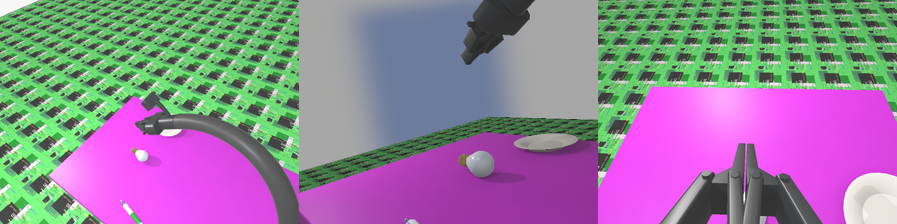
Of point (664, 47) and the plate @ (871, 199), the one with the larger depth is point (664, 47).
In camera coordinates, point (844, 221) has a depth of 0.30 m.
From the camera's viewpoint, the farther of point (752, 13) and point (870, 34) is point (752, 13).
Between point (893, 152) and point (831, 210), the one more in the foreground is point (831, 210).
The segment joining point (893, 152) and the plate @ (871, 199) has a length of 0.11 m.
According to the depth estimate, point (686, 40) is 2.23 m from the camera.
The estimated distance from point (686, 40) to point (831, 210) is 2.34 m.
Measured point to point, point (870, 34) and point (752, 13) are 1.42 m apart.
